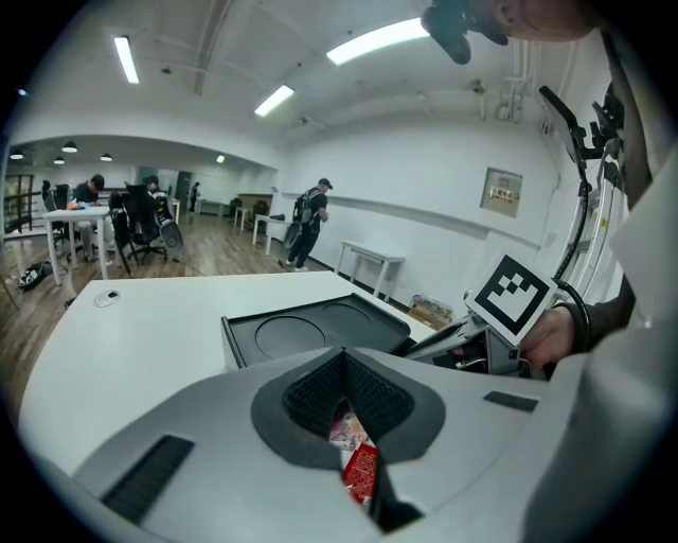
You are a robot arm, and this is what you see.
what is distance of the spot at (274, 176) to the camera 3958mm.
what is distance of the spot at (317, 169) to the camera 3184mm.
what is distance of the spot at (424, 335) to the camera 377mm.
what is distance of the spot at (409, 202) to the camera 2094mm.
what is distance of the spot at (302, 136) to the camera 3450mm.
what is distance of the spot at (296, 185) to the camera 3675mm.
